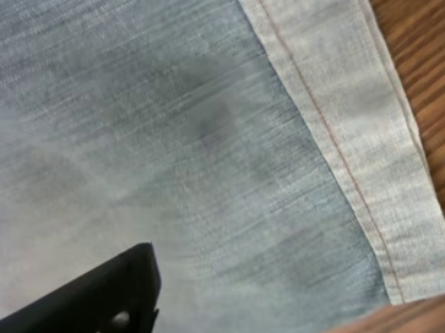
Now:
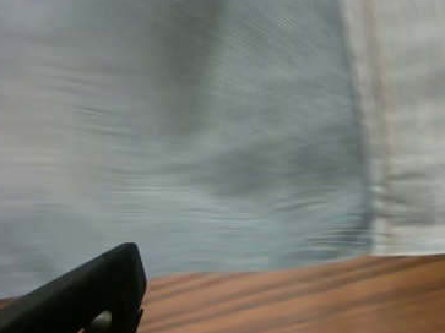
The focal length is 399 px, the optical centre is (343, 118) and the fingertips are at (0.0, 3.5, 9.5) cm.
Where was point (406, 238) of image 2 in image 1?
[412, 286]
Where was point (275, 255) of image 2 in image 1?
[317, 320]
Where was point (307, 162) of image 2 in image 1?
[321, 245]
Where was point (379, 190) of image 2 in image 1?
[381, 253]
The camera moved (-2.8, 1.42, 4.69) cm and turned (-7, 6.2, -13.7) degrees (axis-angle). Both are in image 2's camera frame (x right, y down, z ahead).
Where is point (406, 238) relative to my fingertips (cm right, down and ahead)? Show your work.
Same point in image 1: (412, 286)
Lens distortion: small
With the camera's turn undone = (412, 286) rotated by (7, -6.2, 13.7) degrees = (333, 236)
Disparity in x = 333 − 406 = -73 px
Pixels from centre = 333 − 343 = -10 px
Depth = (focal length × move right − pixels from centre × move ahead) / disparity = (399 × (-2.8) − (-10) × 4.69) / (-73) = (-1117.2 − (-46.9)) / (-73) = -1070.3 / (-73) = 14.7 cm
Right of the camera = (x − centre x) × depth / focal length = (406 − 343) × 14.7 / 399 = 2.3 cm
Down from the camera = (y − centre y) × depth / focal length = (238 − 118) × 14.7 / 399 = 4.4 cm
Offset = (right, down, depth) − fingertips = (2.3, 4.4, 14.7) − (0.0, 3.5, 9.5) = (2.3, 0.9, 5.2) cm
Would the fingertips close on that exact spot? no
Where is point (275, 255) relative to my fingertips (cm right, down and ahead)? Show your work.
Same point in image 1: (317, 320)
Lens distortion: small
With the camera's turn undone = (317, 320) rotated by (7, -6.2, 13.7) degrees = (236, 249)
Disparity in x = 236 − 275 = -39 px
Pixels from centre = 236 − 343 = -107 px
Depth = (focal length × move right − pixels from centre × move ahead) / disparity = (399 × (-2.8) − (-107) × 4.69) / (-39) = (-1117.2 − (-501.83)) / (-39) = -615.37 / (-39) = 15.8 cm
Right of the camera = (x − centre x) × depth / focal length = (275 − 343) × 15.8 / 399 = -2.7 cm
Down from the camera = (y − centre y) × depth / focal length = (255 − 118) × 15.8 / 399 = 5.4 cm
Offset = (right, down, depth) − fingertips = (-2.7, 5.4, 15.8) − (0.0, 3.5, 9.5) = (-2.7, 1.9, 6.3) cm
Would the fingertips close on that exact spot? no
